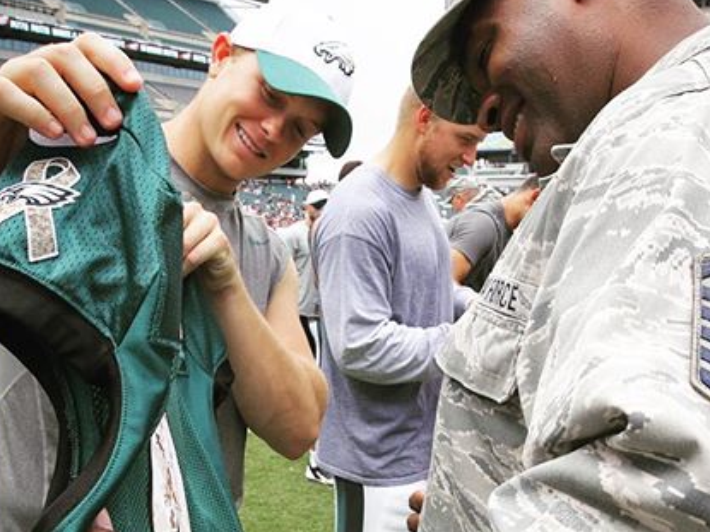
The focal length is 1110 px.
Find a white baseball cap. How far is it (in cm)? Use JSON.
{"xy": [303, 62], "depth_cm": 127.6}
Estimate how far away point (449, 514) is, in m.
0.942
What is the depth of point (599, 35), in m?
0.982
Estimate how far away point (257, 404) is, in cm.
124.0
